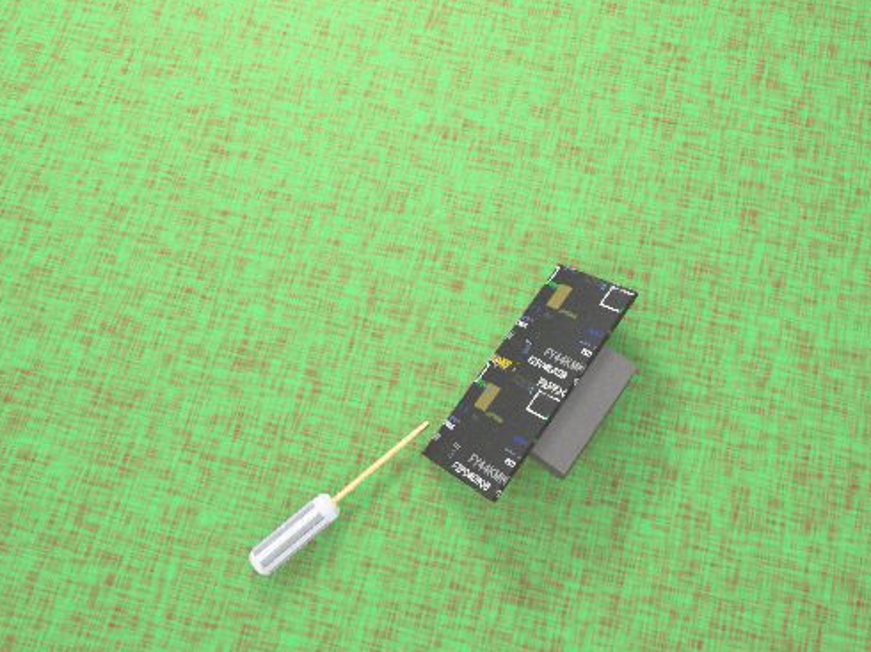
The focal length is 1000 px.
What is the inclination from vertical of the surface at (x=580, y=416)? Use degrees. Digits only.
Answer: 90
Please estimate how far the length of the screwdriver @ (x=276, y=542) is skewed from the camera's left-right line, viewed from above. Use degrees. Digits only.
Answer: 39
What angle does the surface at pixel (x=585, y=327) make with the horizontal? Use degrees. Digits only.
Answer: 39
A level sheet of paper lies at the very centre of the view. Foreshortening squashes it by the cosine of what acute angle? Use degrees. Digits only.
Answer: 15
